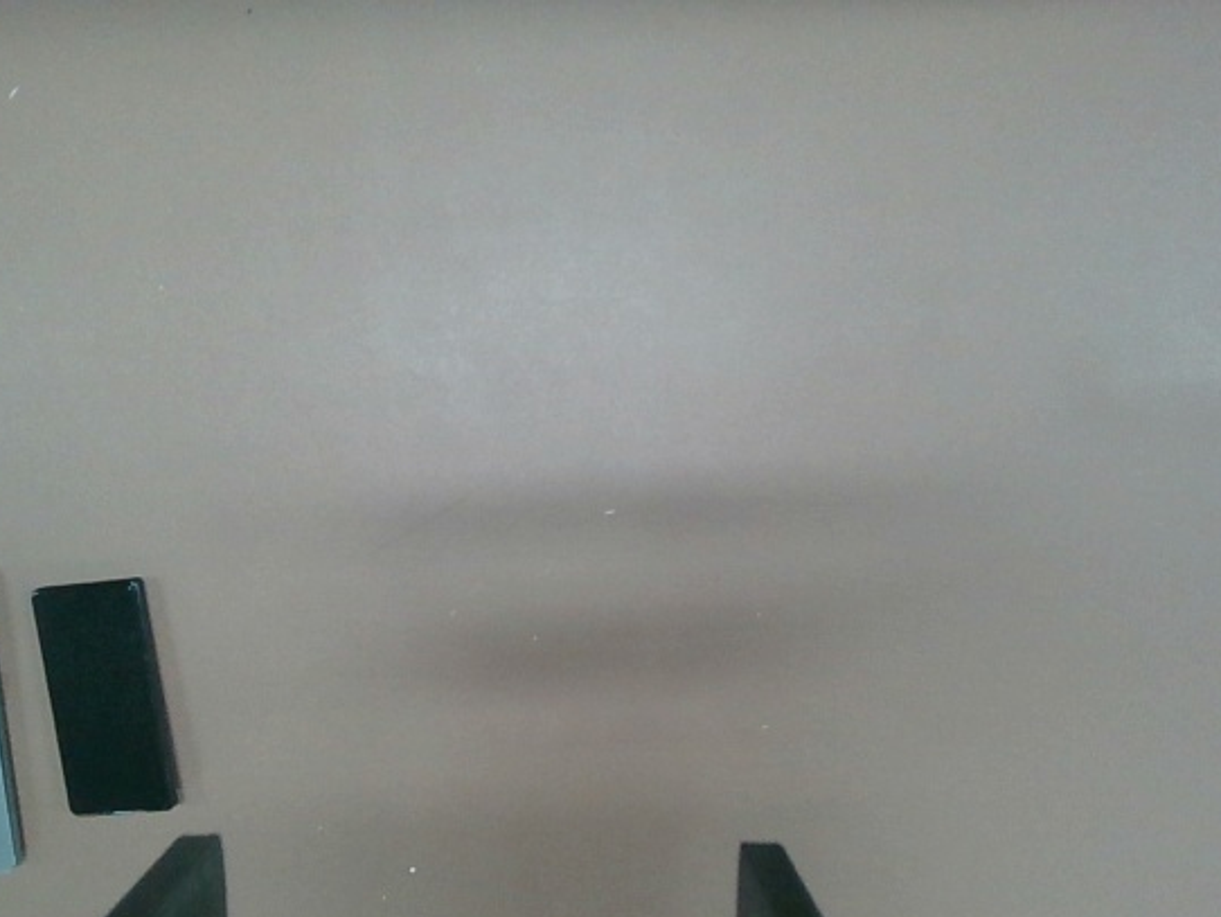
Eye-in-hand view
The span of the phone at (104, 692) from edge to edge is 7.8 cm.
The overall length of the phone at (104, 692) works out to 15.5 cm.
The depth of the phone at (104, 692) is 57.1 cm.
